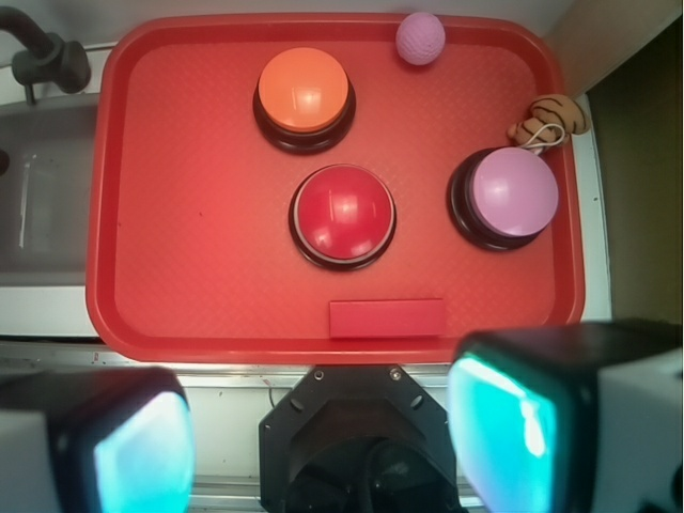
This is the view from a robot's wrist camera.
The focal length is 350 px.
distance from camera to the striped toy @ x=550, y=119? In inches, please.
10.7 inches.
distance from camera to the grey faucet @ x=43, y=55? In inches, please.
10.5 inches.
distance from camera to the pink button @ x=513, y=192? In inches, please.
10.4 inches.
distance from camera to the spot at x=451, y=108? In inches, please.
12.1 inches.
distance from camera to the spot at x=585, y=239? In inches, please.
12.1 inches.
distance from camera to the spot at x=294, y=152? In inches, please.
11.7 inches.
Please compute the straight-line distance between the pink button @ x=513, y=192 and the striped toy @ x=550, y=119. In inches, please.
2.9 inches.
